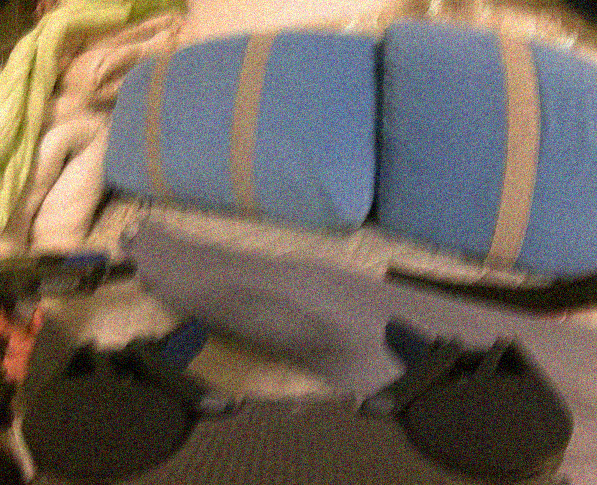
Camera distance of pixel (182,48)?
Roughly 0.419 meters from the viewpoint.

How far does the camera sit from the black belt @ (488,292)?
0.282 meters from the camera.

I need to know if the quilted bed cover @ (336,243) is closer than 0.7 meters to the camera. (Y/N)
Y

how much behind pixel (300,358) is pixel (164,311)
I'd say 0.090 meters.

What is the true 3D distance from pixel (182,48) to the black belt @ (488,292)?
That's roughly 0.643 meters.

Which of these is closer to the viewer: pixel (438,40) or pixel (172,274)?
I'd say pixel (438,40).

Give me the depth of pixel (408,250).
Roughly 0.365 meters from the viewpoint.

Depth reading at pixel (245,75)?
Approximately 0.386 meters.

